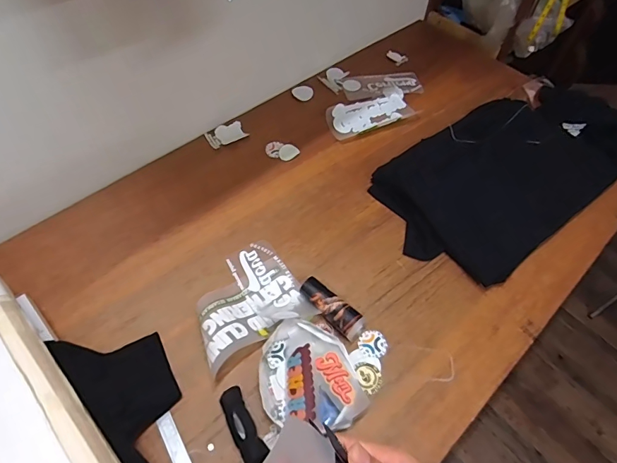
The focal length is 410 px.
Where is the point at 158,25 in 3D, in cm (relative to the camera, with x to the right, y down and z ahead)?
(-34.7, -47.8, 95.2)

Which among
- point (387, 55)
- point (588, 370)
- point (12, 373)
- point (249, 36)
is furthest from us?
point (588, 370)

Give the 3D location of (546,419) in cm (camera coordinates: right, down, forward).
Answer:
(86.3, 68.3, 149.3)

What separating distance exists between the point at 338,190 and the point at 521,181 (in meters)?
0.44

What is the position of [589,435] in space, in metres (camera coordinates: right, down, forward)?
(1.005, 0.730, 1.472)

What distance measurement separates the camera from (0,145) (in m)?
0.88

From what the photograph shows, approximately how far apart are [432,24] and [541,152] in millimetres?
647

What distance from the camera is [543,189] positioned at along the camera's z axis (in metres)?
1.00

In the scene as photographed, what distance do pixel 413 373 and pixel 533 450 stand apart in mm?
1023

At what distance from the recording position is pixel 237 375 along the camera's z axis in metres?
0.76

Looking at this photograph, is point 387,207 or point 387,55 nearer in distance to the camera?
point 387,207

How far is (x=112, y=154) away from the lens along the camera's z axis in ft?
3.38

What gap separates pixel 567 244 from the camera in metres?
0.95

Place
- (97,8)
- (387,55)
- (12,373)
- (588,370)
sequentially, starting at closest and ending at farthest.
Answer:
(12,373) < (97,8) < (387,55) < (588,370)

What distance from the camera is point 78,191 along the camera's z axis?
101.5 cm

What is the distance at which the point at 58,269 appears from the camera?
84.7cm

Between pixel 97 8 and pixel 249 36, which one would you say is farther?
pixel 249 36

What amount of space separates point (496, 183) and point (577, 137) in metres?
0.31

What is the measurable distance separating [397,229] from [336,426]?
45.6cm

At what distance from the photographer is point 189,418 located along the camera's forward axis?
70.5cm

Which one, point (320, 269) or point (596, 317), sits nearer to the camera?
point (320, 269)

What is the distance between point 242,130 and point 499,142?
0.67 metres

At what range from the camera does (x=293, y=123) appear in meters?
1.13
